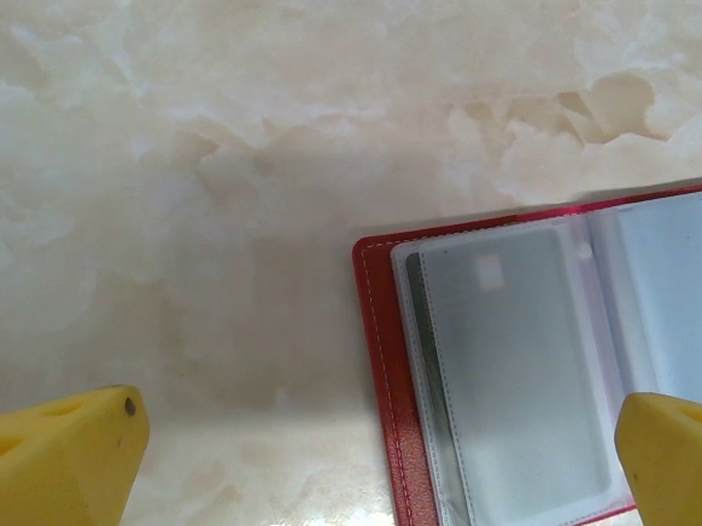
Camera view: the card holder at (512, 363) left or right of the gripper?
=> right
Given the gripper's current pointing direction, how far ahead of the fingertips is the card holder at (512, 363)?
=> 4.9 centimeters
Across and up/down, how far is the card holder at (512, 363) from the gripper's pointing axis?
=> 4.1 centimeters to the right, 2.9 centimeters down
